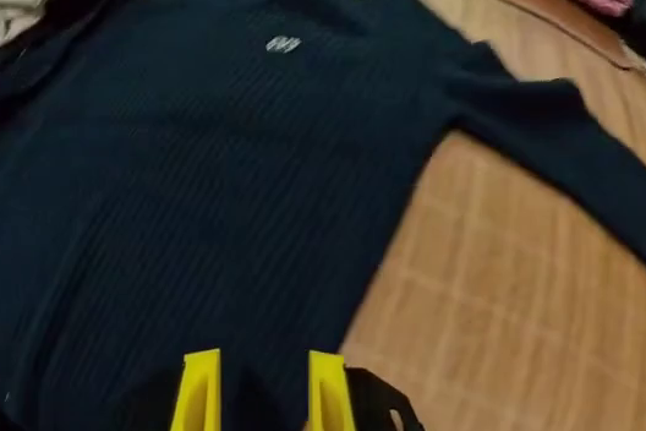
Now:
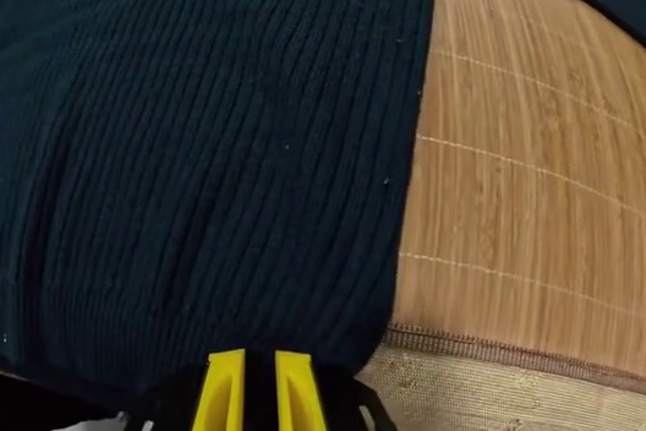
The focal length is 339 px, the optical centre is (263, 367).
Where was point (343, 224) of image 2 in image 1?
[261, 410]
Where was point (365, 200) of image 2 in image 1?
[283, 394]
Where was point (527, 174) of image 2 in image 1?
[427, 387]
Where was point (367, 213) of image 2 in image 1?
[281, 405]
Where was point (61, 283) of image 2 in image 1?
[59, 381]
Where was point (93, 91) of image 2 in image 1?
[114, 226]
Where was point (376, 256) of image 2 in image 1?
out of view
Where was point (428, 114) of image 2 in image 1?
[357, 327]
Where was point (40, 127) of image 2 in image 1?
[68, 240]
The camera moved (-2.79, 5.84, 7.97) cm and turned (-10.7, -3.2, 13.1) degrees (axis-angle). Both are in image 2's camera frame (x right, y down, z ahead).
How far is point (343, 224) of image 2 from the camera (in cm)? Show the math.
In image 1: (261, 410)
Lens distortion: too large to triangulate
Depth: about 16.7 cm
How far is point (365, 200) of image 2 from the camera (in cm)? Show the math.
In image 1: (283, 394)
Lens distortion: too large to triangulate
Depth: about 16.4 cm
